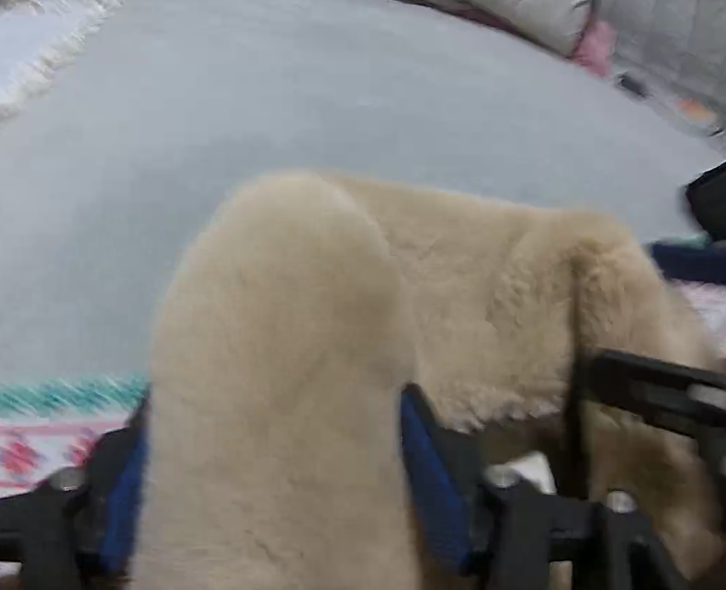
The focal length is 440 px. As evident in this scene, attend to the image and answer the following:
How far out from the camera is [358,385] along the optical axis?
3.76 inches

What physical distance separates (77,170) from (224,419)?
0.22m

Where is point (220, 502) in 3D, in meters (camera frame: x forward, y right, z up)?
(0.072, -0.025, -0.039)

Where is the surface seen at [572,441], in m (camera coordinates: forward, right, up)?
(0.130, 0.073, -0.048)

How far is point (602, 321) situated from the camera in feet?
0.46

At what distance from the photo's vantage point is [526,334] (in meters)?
0.14

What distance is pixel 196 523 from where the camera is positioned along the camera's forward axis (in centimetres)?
6.9

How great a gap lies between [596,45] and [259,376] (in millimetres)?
1197

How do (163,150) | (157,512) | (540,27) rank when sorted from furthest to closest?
(540,27), (163,150), (157,512)

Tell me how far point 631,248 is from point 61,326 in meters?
0.23

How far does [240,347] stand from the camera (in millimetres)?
88

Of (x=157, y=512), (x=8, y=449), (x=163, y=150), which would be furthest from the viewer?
(x=163, y=150)

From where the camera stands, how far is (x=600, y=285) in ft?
0.47

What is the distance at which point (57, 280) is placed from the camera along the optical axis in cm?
15.7

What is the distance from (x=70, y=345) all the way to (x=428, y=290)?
0.433 feet

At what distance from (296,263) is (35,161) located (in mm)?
231

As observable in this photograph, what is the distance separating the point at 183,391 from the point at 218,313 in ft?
0.06

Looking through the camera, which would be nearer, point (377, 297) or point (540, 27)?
point (377, 297)

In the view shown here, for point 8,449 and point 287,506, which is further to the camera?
point 8,449

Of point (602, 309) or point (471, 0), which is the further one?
point (471, 0)

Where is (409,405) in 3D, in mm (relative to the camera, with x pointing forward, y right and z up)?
(100, 11, -25)

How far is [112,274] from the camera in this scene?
16.6 centimetres

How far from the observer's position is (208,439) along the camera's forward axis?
0.255 feet
